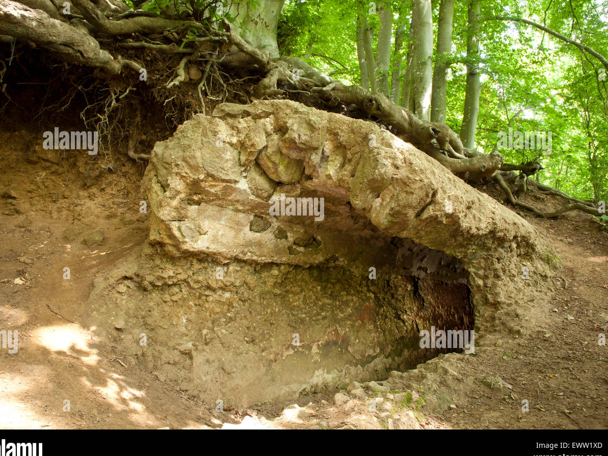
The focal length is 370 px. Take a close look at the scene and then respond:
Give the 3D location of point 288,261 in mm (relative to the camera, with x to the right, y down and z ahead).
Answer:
(-188, 403, 4525)

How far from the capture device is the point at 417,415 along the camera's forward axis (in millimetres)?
2939

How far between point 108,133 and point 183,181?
2802 millimetres

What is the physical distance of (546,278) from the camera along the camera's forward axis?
4792 millimetres

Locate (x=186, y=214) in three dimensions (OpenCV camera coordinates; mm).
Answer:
(-1239, -140, 3911)

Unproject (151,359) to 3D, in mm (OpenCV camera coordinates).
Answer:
(-1537, 1325, 3712)

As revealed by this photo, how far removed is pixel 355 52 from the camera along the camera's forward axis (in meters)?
13.4

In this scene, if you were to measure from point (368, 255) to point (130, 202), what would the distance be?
387 cm

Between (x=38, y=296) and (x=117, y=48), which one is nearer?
(x=38, y=296)

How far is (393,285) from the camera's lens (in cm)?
508

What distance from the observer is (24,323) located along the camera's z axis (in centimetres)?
342

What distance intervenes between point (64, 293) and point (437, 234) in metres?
4.05

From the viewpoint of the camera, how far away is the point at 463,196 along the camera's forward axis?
13.0 ft

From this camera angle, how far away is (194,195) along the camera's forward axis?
396 cm

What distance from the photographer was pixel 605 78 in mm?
6611

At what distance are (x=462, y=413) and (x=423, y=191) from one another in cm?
190

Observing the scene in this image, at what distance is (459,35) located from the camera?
790 cm

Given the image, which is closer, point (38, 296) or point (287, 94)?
point (38, 296)

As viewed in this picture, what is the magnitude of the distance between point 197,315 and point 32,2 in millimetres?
4157

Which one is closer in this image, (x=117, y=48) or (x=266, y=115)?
(x=266, y=115)

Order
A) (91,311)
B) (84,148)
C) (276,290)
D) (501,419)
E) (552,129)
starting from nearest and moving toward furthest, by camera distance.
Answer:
1. (501,419)
2. (91,311)
3. (276,290)
4. (84,148)
5. (552,129)

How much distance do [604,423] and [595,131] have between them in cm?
548

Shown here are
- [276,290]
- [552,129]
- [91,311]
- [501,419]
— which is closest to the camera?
[501,419]
